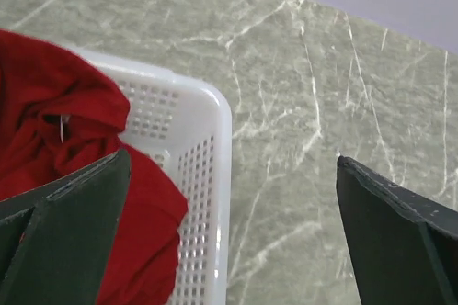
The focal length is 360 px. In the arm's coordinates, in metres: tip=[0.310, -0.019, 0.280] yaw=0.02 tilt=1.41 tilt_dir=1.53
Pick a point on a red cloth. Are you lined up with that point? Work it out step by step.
Red cloth: pixel (15, 81)
Going straight down, the gripper lands at: (158, 242)
Offset right in the image ≈ -0.141 m
Offset up in the image ≈ 0.118 m
Image right, in the arm's axes = (cos(yaw), sin(yaw)) = (cos(0.02), sin(0.02)) = (1.000, 0.020)
Image up, in the arm's axes = (-sin(yaw), cos(yaw)) = (-0.020, 1.000)
Move = offset right * image right + offset up * image up = -0.141 * (1.000, 0.020) + 0.118 * (-0.020, 1.000) = (-0.143, 0.115) m
Target = tip + move = (0.310, -0.019) + (-0.143, 0.115) = (0.167, 0.096) m
Length of the move = sqrt((-0.143)^2 + 0.115^2) = 0.184 m
Lined up (within 0.02 m)? 0.184 >= 0.02, so no
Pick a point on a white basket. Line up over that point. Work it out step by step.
White basket: pixel (178, 122)
Going straight down, the gripper lands at: (158, 242)
Offset right in the image ≈ 0.008 m
Offset up in the image ≈ 0.126 m
Image right, in the arm's axes = (cos(yaw), sin(yaw)) = (cos(0.02), sin(0.02)) = (1.000, 0.020)
Image up, in the arm's axes = (-sin(yaw), cos(yaw)) = (-0.020, 1.000)
Move = offset right * image right + offset up * image up = 0.008 * (1.000, 0.020) + 0.126 * (-0.020, 1.000) = (0.005, 0.126) m
Target = tip + move = (0.310, -0.019) + (0.005, 0.126) = (0.315, 0.107) m
Length of the move = sqrt(0.005^2 + 0.126^2) = 0.126 m
Lined up to begin with (within 0.02 m)? 0.126 >= 0.02, so no
